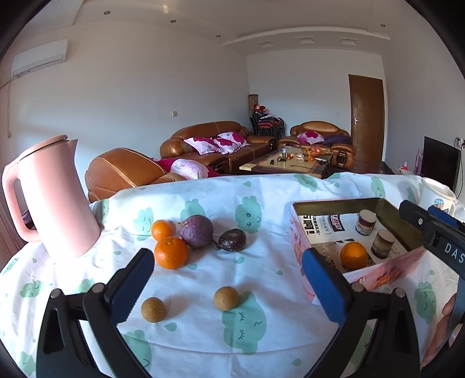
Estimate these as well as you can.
### If crop_x is updated from the wrinkled passion fruit at [231, 240]'s center x to the small brown fruit at [154, 313]'s center x, does the crop move toward the right or left?
left

### If a marble started at the small brown fruit at [154, 313] and rolled straight toward the left edge of the photo, would it cross the photo's centre line?
no

### Pulled directly away from the camera, would the orange at [171, 252] lead the way ahead of the small brown fruit at [154, 313]?
yes

### Which has less clearance from the photo's top edge, the small brown fruit at [154, 313] or the orange at [171, 252]?
the orange

